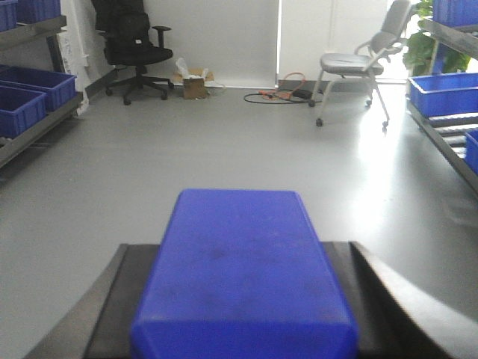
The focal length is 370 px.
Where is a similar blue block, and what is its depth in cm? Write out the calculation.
Location: (242, 269)
Endpoints: (151, 274), (333, 274)
Size in pixels = 333 - 151 = 182 px
True size ≈ 4.0 cm
Distance from the camera = focal length · true size / size in pixels = 370 · 4.0 / 182 = 8.1 cm
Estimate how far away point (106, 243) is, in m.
1.641
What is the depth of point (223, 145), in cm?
248.5
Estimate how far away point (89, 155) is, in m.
2.398
